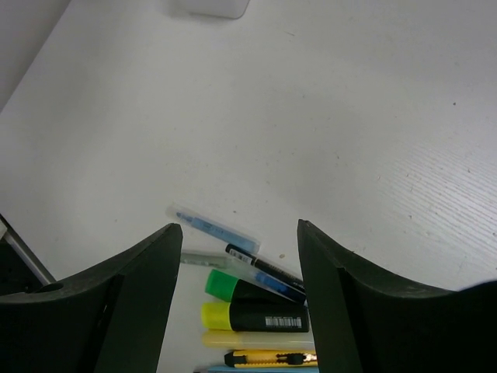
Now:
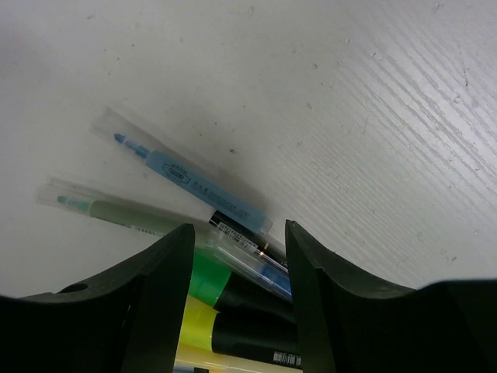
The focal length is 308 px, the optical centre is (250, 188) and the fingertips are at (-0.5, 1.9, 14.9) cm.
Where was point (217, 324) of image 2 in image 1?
[231, 310]
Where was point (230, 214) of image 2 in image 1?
[235, 242]
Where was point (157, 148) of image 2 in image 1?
[196, 216]
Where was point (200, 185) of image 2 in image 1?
[219, 230]
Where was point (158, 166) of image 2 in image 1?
[198, 224]
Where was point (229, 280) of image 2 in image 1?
[237, 284]
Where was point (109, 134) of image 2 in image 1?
[174, 213]
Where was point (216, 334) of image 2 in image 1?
[231, 317]
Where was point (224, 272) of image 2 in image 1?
[234, 279]
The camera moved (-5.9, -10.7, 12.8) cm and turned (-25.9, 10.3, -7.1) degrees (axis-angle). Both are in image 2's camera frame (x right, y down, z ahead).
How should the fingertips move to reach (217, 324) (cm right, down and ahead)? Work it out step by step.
Same point in image 1: (231, 310)
Lens distortion: small
Without the rotation = (231, 310) rotated by (25.9, -10.3, 7.1) degrees = (171, 160)
Shift in y = 160 - 324 = -164 px
Pixels from centre = 160 - 188 = -28 px
Depth = (focal length · move down - pixels from centre · move ahead) / shift = (308 · (-10.7) - (-28) · 12.8) / (-164) = (-3295.6 - (-358.4)) / (-164) = -2937.2 / (-164) = 17.9 cm
Right of the camera = (x - centre x) · depth / focal length = (217 - 250) · 17.9 / 308 = -1.9 cm
Down from the camera = (y - centre y) · depth / focal length = (324 - 188) · 17.9 / 308 = 7.9 cm
From the fingertips = (right, down, depth) - fingertips = (-1.9, 7.9, 17.9) - (-0.5, 1.9, 14.9) = (-1.4, 6.0, 3.0) cm
Between the fingers? no
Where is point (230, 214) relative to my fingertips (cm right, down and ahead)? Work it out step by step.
Same point in image 1: (235, 242)
Lens distortion: small
Without the rotation = (235, 242) rotated by (25.9, -10.3, 7.1) degrees = (178, 93)
Shift in y = 93 - 214 = -121 px
Pixels from centre = 93 - 188 = -95 px
Depth = (focal length · move down - pixels from centre · move ahead) / shift = (308 · (-10.7) - (-95) · 12.8) / (-121) = (-3295.6 - (-1216)) / (-121) = -2079.6 / (-121) = 17.2 cm
Right of the camera = (x - centre x) · depth / focal length = (230 - 250) · 17.2 / 308 = -1.1 cm
Down from the camera = (y - centre y) · depth / focal length = (214 - 188) · 17.2 / 308 = 1.5 cm
From the fingertips = (right, down, depth) - fingertips = (-1.1, 1.5, 17.2) - (-0.5, 1.9, 14.9) = (-0.6, -0.4, 2.3) cm
Between the fingers? no
